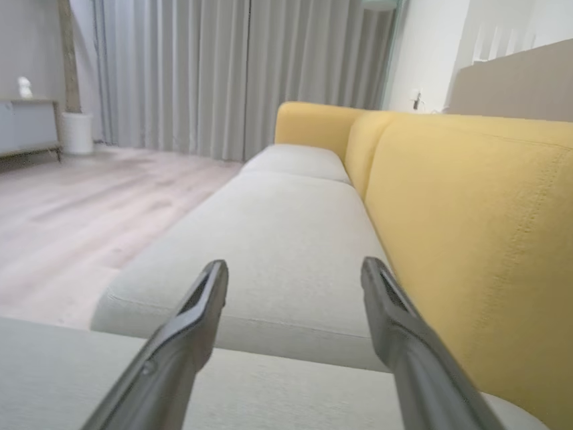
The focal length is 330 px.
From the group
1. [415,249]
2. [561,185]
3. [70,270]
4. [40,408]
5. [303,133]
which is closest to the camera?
[40,408]

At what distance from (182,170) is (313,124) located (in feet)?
3.889

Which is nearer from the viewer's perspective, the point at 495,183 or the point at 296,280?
the point at 495,183

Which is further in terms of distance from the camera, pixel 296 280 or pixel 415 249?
pixel 415 249

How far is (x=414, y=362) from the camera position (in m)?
0.069

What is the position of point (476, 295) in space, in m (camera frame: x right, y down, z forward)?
(0.264, 0.111, 0.446)

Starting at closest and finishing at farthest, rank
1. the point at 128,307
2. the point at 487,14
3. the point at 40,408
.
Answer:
the point at 40,408
the point at 128,307
the point at 487,14

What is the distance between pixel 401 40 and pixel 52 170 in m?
2.896

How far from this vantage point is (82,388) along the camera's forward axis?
0.299 m

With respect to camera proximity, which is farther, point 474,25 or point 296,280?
point 474,25

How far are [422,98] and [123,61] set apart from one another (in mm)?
3021

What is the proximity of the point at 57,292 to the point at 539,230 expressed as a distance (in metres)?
1.277

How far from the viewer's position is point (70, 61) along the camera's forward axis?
2.883 meters

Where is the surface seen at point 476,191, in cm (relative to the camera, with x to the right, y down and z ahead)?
(28.2, -3.4, 48.8)

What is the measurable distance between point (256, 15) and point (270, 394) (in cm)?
357.8

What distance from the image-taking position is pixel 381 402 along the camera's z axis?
333 mm

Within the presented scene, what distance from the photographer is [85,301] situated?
40.79 inches

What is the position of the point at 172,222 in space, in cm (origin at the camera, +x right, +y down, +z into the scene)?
(-60.2, 3.9, 175.2)

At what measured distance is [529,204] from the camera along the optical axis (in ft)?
1.301

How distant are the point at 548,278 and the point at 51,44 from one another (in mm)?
3705

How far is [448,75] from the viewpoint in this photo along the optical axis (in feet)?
5.102

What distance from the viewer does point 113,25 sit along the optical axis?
337.7 centimetres

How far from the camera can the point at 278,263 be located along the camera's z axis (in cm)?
62.7
